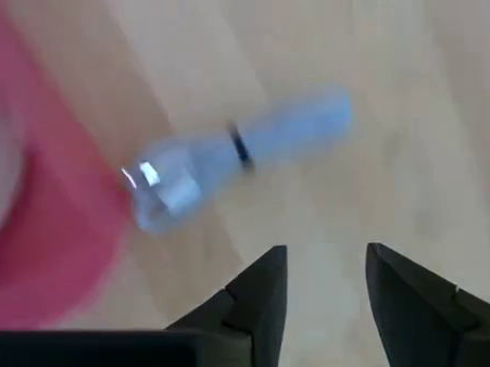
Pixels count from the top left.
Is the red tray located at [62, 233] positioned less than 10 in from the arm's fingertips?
Yes.
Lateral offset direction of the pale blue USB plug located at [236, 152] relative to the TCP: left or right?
left
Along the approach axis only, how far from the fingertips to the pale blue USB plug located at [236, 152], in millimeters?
79
